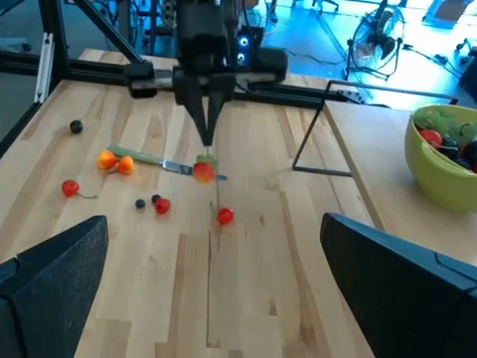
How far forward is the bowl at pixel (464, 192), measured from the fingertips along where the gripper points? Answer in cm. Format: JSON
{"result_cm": 18.1}
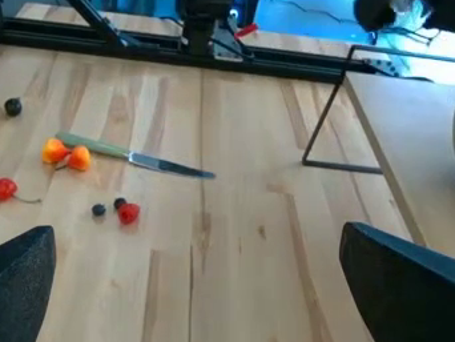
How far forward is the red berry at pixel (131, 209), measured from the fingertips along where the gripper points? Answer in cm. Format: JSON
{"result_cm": 35.2}
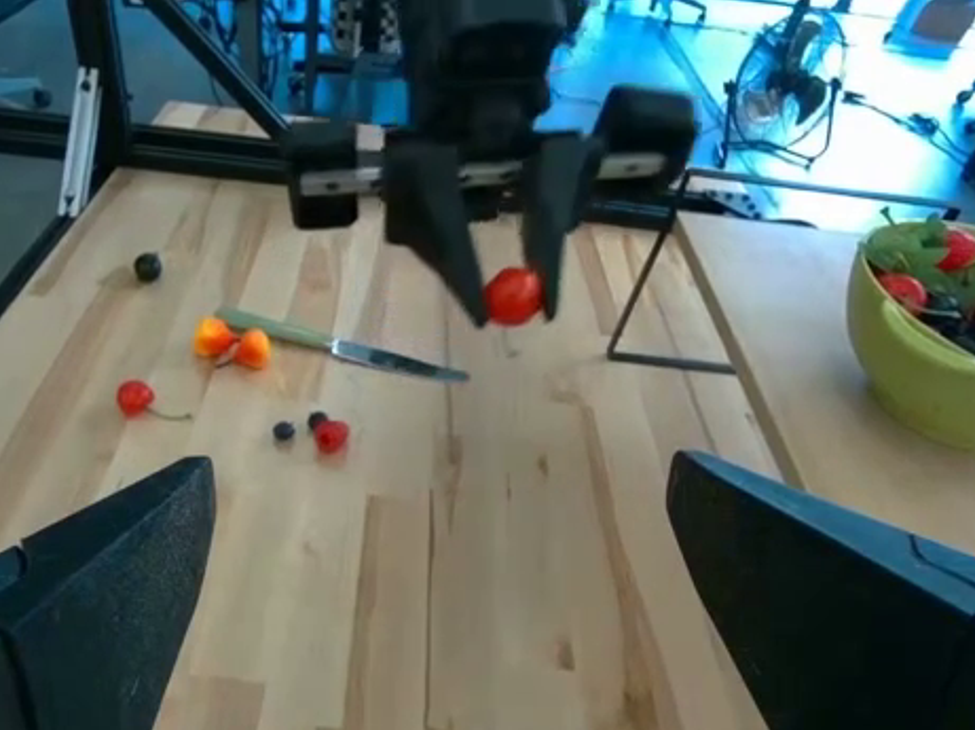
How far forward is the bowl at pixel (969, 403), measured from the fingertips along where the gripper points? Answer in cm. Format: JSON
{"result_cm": 18.1}
